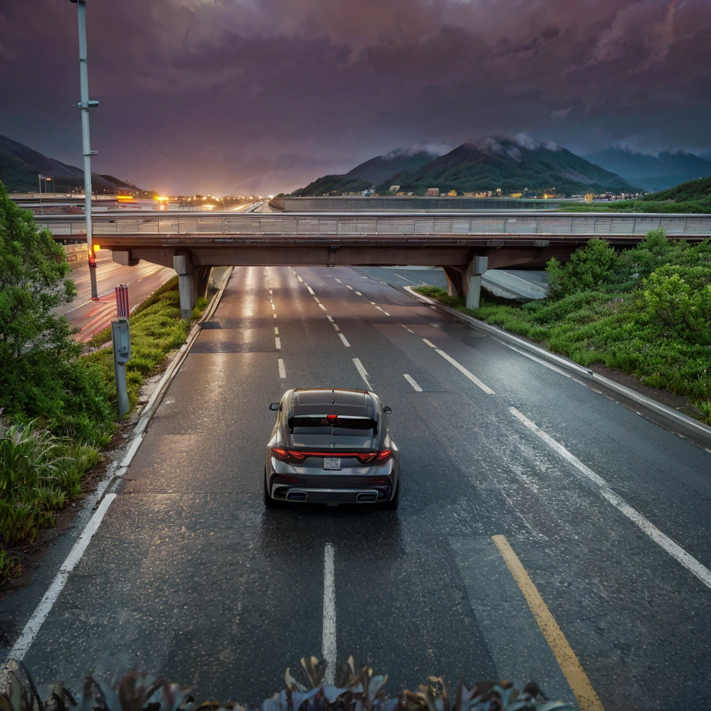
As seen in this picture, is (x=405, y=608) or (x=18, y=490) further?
(x=18, y=490)

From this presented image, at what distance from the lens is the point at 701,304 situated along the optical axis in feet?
60.6

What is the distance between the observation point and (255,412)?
14328 millimetres

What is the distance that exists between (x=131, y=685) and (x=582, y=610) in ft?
17.9

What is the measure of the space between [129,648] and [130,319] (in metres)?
26.1

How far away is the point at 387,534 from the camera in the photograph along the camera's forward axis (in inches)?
330

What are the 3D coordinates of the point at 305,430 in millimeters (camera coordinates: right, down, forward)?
(-722, 1095, 8422)

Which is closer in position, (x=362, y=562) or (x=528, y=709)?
(x=528, y=709)

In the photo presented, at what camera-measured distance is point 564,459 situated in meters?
11.4

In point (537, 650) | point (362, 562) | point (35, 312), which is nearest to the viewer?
point (537, 650)

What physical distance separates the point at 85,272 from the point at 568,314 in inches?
1642

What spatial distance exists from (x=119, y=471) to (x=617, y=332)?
17397mm

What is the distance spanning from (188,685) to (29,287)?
8775 mm

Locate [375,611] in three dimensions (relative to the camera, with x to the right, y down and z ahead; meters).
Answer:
(0.24, 2.96, 6.70)

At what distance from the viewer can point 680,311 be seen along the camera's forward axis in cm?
1912

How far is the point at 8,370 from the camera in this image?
10961mm

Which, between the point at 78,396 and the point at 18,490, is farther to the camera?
the point at 78,396

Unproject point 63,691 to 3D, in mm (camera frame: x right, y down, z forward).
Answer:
(-1620, 1866, 3215)

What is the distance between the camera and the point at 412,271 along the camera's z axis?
60594mm

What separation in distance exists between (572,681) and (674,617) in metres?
1.86

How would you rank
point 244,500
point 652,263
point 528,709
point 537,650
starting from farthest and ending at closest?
point 652,263
point 244,500
point 537,650
point 528,709

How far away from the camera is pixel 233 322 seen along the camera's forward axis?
29.0 meters

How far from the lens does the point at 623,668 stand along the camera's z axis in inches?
232
